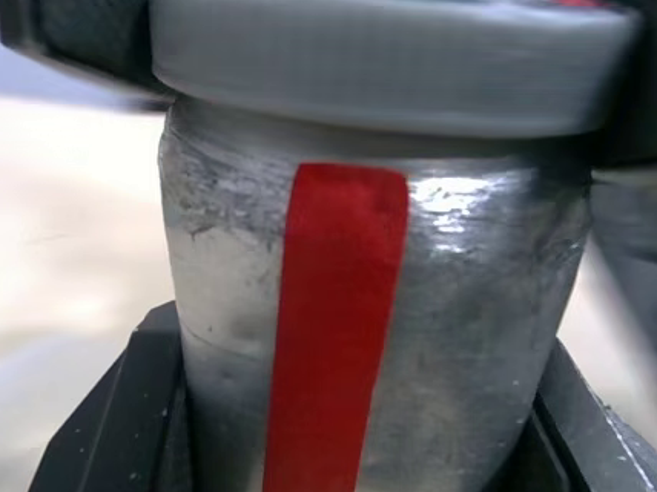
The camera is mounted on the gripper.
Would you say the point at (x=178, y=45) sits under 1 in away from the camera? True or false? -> False
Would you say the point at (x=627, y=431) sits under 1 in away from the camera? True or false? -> False
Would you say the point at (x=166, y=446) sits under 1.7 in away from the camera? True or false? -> False
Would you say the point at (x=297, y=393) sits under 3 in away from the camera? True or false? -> True
